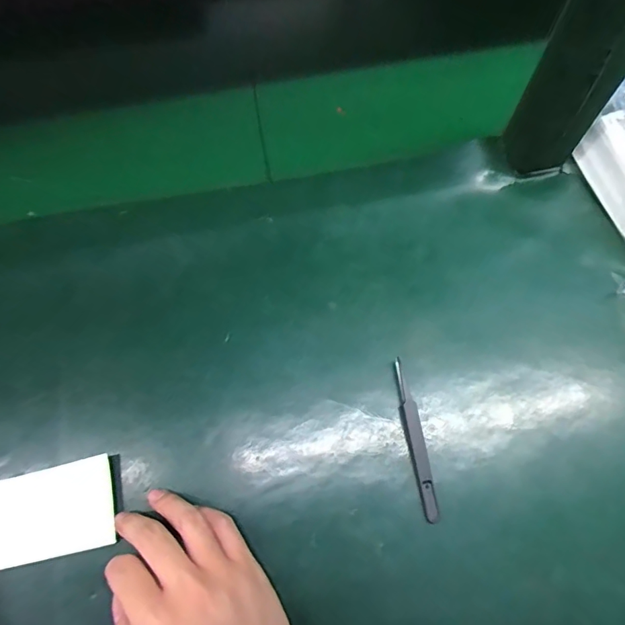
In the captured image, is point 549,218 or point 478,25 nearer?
point 549,218

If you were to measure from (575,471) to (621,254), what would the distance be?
0.606 feet

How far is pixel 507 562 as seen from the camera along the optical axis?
0.298 m

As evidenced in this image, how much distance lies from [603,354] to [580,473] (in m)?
0.094

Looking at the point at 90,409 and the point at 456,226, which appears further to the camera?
the point at 456,226

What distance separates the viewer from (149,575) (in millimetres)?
257

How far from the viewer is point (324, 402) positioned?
0.336m

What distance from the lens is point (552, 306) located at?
1.190 feet

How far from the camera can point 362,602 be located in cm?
29.3

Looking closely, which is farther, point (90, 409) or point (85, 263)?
point (85, 263)

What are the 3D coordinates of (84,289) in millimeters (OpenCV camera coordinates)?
(-194, -20, 378)

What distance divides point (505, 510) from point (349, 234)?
0.243 metres

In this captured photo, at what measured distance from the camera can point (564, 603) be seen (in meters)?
0.288

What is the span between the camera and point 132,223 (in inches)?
15.67

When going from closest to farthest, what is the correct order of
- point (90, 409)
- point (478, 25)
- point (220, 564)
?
point (220, 564) < point (90, 409) < point (478, 25)

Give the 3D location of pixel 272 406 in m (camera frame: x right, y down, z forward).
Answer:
(-0.030, 0.071, 0.338)

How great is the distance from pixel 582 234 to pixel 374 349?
20.8 centimetres

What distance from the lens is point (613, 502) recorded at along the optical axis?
0.311m

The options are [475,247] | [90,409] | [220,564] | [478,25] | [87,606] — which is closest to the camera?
[220,564]

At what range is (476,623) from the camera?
0.287 m

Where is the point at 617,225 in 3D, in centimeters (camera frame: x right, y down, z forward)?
(25.5, -7.3, 37.1)

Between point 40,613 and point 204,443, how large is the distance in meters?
0.149

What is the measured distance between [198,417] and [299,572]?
12.9 cm
